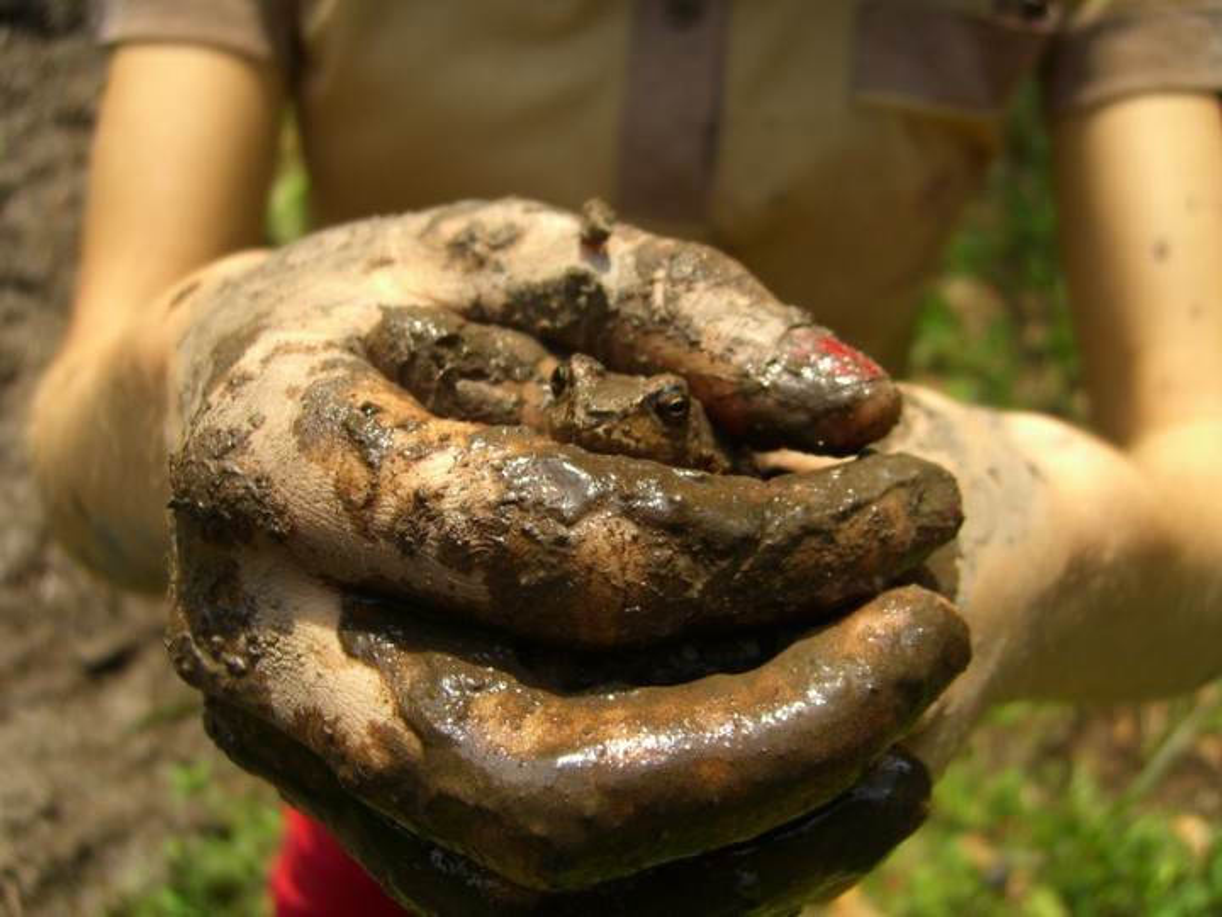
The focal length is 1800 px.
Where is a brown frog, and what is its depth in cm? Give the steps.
Location: (633, 416)
Edges: (550, 386), (749, 464)
Size in the image = √((749 - 550)² + (464 - 386)²) = 214 px
Actual size ≈ 2.6 cm
Depth = focal length · actual size / size in the image = 1800 · 2.6 / 214 = 21.9 cm
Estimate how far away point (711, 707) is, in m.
0.206
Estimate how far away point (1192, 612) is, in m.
0.287
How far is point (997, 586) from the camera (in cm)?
24.5
